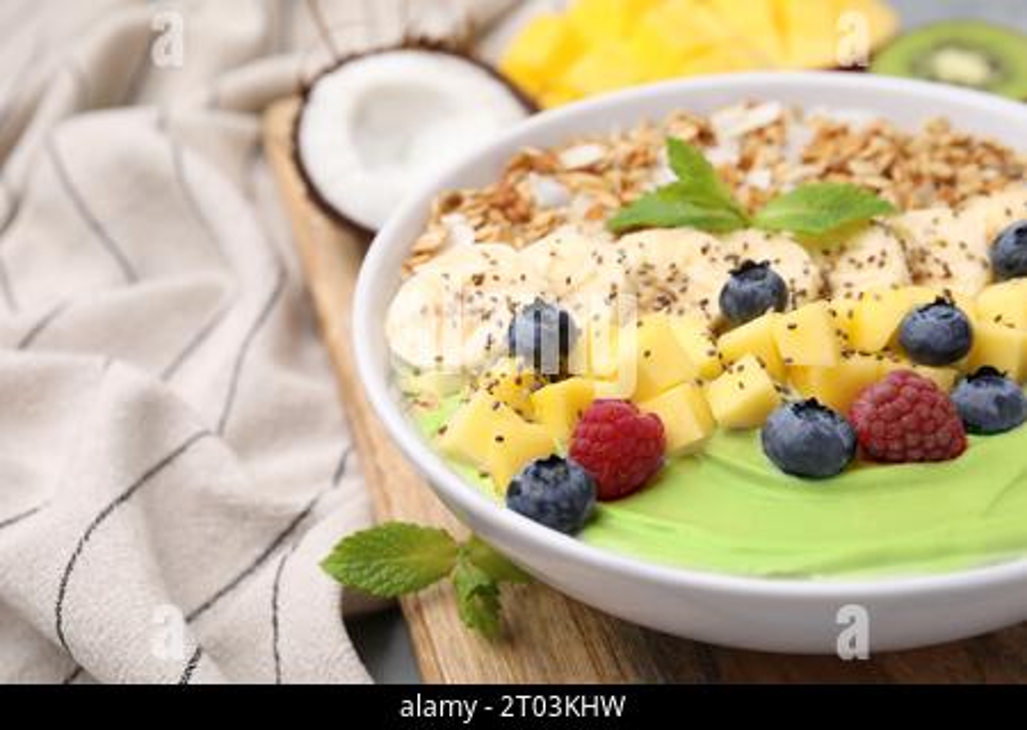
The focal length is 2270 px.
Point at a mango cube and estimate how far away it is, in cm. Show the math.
Pixel: (884, 315)
Endpoints: (850, 341), (925, 288)
Span in the image = sqrt((925 - 850)**2 + (341 - 288)**2) = 92 px
Physical span ~ 1.8 cm
Distance from the camera = focal length * physical span / span in the image = 2270 * 1.8 / 92 = 44.4 cm
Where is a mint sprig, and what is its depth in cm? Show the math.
Pixel: (731, 215)
Endpoints: (621, 208), (893, 211)
Span in the image = sqrt((893 - 621)**2 + (211 - 208)**2) = 272 px
Physical span ~ 5.7 cm
Distance from the camera = focal length * physical span / span in the image = 2270 * 5.7 / 272 = 47.6 cm
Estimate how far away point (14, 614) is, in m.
0.472
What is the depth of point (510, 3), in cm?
67.0
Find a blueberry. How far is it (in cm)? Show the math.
Pixel: (809, 441)
Endpoints: (761, 432), (854, 450)
Span in the image = sqrt((854 - 761)**2 + (450 - 432)**2) = 95 px
Physical span ~ 1.7 cm
Distance from the camera = focal length * physical span / span in the image = 2270 * 1.7 / 95 = 40.6 cm
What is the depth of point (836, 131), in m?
0.509
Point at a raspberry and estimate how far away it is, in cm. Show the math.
Pixel: (907, 420)
Endpoints: (852, 407), (964, 436)
Span in the image = sqrt((964 - 852)**2 + (436 - 407)**2) = 116 px
Physical span ~ 2.1 cm
Distance from the camera = focal length * physical span / span in the image = 2270 * 2.1 / 116 = 41.1 cm
